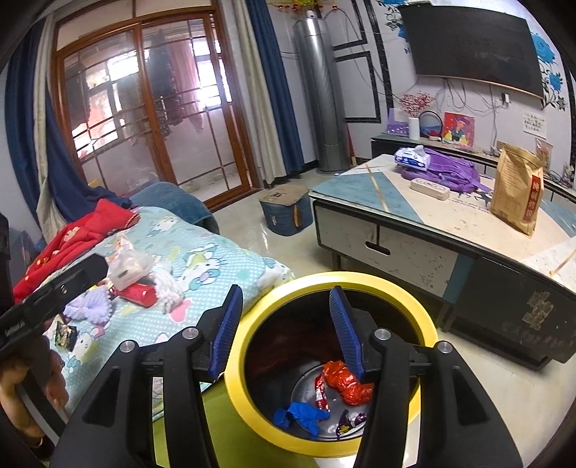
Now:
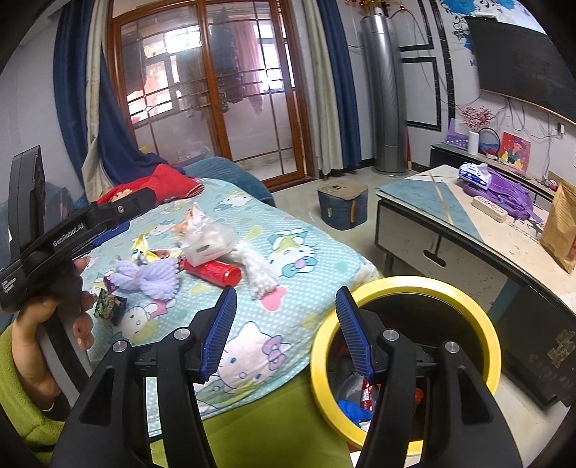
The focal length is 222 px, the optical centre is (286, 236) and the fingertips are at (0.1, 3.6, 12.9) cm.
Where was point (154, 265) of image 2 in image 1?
[91, 294]
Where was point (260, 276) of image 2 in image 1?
[164, 292]
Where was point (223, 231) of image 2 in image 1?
[138, 256]
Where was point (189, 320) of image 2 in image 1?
[119, 338]
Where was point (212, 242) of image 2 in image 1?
[129, 267]
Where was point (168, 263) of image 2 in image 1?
[100, 290]
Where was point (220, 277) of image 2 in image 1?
[139, 297]
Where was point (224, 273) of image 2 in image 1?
[141, 293]
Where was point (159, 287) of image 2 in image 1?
[96, 313]
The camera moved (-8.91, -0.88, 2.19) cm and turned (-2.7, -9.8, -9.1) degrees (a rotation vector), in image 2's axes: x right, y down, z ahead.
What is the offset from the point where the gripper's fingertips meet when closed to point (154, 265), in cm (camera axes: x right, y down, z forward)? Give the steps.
In image 1: (91, 294)
Lens distortion: too large to triangulate
Depth by eye ≈ 27.8 cm
Right of the camera ≈ -19.1 cm
Down from the camera ≈ 4.1 cm
Offset = (right, down, depth) - fingertips = (-19.1, 4.1, 27.8) - (0.1, 3.6, 12.9) = (-19.2, 0.5, 14.9) cm
Between the fingers? no
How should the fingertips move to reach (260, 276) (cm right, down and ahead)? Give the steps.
In image 1: (164, 292)
Lens distortion: too large to triangulate
Depth by eye ≈ 24.7 cm
Right of the camera = (x - centre x) * depth / focal length = (260 - 286) * 24.7 / 222 = -2.9 cm
Down from the camera = (y - centre y) * depth / focal length = (276 - 236) * 24.7 / 222 = 4.5 cm
Offset = (right, down, depth) - fingertips = (-2.9, 4.5, 24.7) - (0.1, 3.6, 12.9) = (-3.0, 0.9, 11.8) cm
Between the fingers? no
